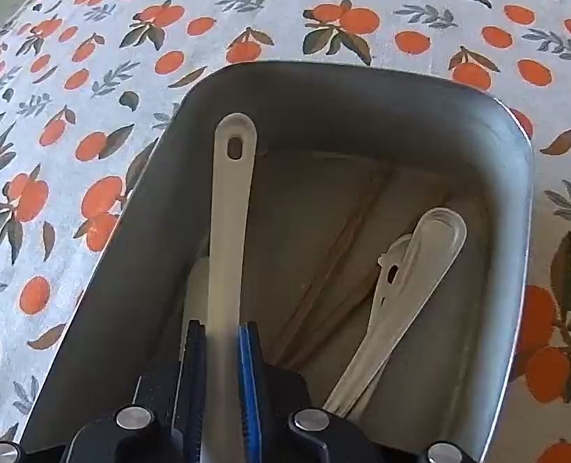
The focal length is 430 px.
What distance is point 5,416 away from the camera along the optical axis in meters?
0.162

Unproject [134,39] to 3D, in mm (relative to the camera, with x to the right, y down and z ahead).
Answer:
(-105, -140, 274)

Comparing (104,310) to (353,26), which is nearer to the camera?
(104,310)

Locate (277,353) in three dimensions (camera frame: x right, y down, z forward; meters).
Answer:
(-0.002, 0.046, 0.157)

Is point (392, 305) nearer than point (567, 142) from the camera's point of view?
Yes

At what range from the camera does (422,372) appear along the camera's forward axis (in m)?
0.143

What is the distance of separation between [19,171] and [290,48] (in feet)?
0.613

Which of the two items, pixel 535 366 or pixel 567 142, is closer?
pixel 535 366

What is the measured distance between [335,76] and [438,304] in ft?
0.300

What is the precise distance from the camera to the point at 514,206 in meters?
0.123

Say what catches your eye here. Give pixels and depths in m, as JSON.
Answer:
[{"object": "grey metal tray", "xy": [512, 207], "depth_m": 0.125}, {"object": "large white ladle", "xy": [231, 219], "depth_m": 0.137}]

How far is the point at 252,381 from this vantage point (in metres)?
0.095

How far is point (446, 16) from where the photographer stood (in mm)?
224

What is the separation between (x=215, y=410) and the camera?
10.5 cm

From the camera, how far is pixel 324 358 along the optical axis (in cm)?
15.3

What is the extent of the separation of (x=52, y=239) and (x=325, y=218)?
0.143 m

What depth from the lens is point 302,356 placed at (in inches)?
6.07
